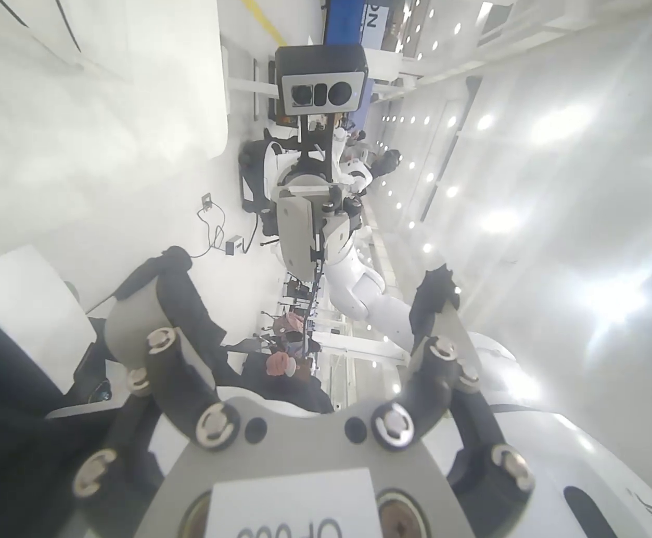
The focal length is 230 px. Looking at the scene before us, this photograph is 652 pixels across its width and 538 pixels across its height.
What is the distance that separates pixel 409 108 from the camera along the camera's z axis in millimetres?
6733

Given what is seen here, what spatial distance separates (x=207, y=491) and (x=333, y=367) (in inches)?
238.19

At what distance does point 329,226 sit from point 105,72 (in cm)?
26.0

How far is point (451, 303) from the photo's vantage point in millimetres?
103

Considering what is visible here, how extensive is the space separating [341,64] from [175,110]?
26.4 centimetres

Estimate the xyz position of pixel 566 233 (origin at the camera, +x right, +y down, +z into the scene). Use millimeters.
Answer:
(3785, -565, 3918)

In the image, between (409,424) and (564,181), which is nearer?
(409,424)

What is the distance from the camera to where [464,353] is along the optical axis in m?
0.084

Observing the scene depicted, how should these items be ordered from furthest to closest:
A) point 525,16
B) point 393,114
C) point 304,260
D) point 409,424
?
point 393,114 > point 525,16 > point 304,260 > point 409,424

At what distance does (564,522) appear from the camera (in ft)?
0.815

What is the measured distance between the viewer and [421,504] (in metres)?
0.049

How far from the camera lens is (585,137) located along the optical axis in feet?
12.337

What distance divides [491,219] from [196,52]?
5912 millimetres

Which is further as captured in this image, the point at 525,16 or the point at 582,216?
the point at 525,16

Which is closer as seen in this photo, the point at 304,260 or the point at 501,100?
the point at 304,260

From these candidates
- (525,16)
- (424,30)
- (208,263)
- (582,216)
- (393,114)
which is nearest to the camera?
(208,263)

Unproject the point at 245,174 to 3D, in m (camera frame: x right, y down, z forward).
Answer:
(-0.762, -0.880, 2.102)

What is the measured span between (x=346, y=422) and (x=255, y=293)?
344.3cm

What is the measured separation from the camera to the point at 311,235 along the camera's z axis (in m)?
0.143

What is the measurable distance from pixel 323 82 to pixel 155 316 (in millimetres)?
184

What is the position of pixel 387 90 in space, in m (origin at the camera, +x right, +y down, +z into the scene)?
(1.614, -4.749, 6.206)

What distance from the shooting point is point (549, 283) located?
4.110 meters

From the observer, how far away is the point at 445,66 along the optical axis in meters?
5.464
